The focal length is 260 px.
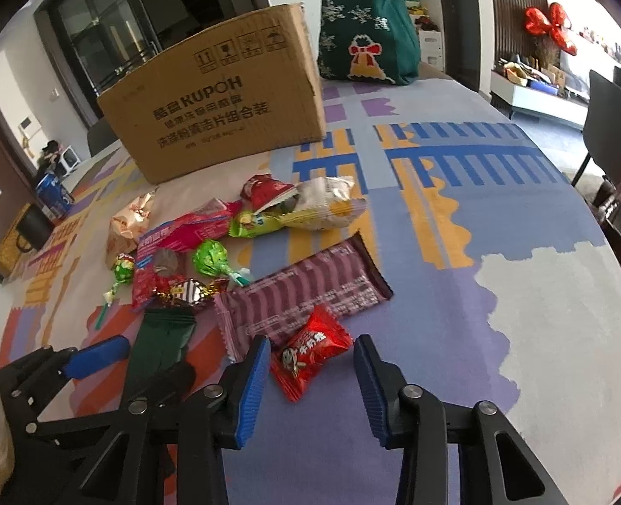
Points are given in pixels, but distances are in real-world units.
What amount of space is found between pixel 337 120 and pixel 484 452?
0.317 metres

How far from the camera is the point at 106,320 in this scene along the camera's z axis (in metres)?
0.172

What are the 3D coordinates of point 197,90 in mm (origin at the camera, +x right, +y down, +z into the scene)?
(-105, -154, 195)

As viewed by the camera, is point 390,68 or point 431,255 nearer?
point 431,255

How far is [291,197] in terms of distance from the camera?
17.8 centimetres

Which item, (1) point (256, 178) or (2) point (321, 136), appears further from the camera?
(2) point (321, 136)

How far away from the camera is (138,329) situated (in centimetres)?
15.9

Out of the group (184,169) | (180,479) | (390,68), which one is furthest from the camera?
(390,68)

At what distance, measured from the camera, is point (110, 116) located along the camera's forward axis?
198 mm

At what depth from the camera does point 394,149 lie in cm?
22.0

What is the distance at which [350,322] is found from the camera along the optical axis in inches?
5.20

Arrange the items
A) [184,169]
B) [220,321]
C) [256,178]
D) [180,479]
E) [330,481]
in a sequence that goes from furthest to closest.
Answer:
[184,169], [256,178], [220,321], [330,481], [180,479]

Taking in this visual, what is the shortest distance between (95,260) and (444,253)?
348 mm

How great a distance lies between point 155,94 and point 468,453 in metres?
0.326

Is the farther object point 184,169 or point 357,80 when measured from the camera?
point 357,80

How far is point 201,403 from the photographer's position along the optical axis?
0.212 feet

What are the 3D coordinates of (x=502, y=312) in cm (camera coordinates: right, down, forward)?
(10.6, 3.1, 11.3)

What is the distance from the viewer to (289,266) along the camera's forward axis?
0.151 m

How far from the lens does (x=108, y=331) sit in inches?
6.49

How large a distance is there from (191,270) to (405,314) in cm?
14.1

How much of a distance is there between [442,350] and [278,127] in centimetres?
23.3

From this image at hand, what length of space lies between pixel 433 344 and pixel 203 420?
0.108 m

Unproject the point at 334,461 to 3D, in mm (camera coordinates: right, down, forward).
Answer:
(11, 94, 90)
